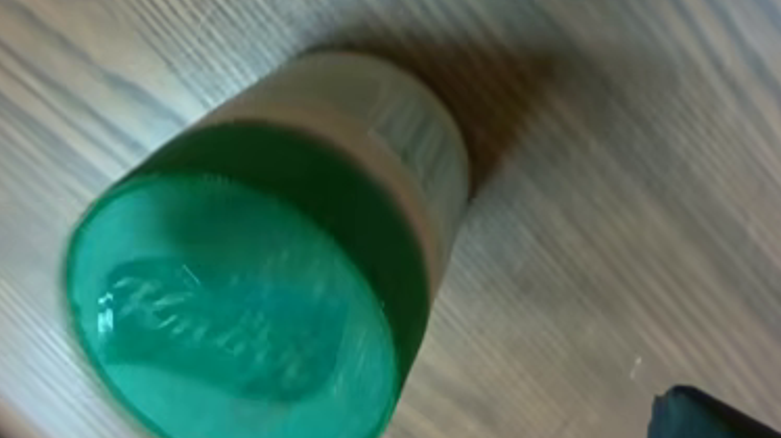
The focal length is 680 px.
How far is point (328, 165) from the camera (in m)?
0.118
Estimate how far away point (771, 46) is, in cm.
14.9
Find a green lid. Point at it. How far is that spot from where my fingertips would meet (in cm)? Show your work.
Where the fingertips would meet: at (326, 419), depth ~ 9.5 cm
Green lid: at (247, 295), depth ~ 11.4 cm
Ahead = object depth - fingertip depth = 11.4 - 9.5 = 1.9 cm
Right of the fingertips ~ -1.3 cm
Down from the fingertips ~ -1.4 cm
Total distance = sqrt(ahead**2 + right**2 + down**2) = sqrt(1.9**2 + (-1.3)**2 + (-1.4)**2) = 2.7 cm
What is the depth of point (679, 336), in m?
0.183
